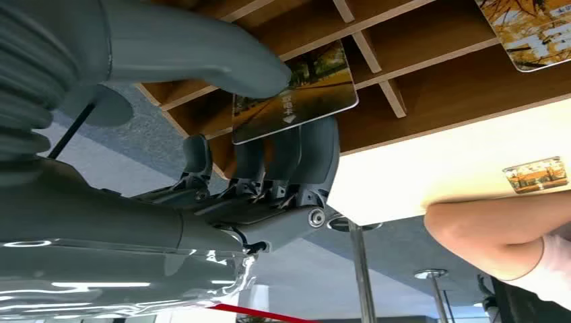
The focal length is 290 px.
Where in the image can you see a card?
[304, 101]

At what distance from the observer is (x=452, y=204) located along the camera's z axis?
1.294ft
